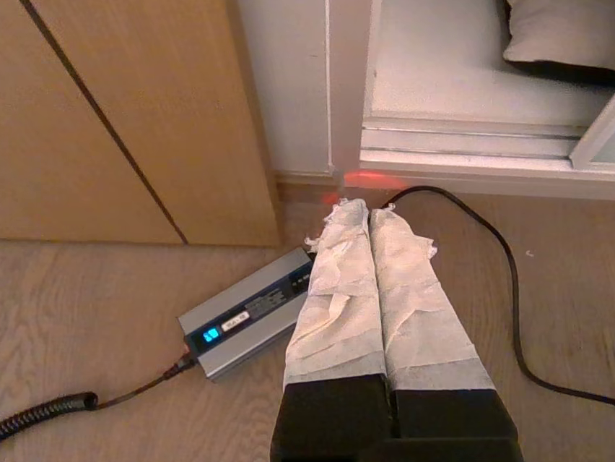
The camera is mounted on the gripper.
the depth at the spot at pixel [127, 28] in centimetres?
Maybe 40 cm.

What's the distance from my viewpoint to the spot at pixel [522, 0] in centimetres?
Roughly 81 cm.

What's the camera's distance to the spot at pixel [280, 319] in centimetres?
Somewhere near 69 cm.

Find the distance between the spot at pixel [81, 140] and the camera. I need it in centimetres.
Looks like 54 cm.

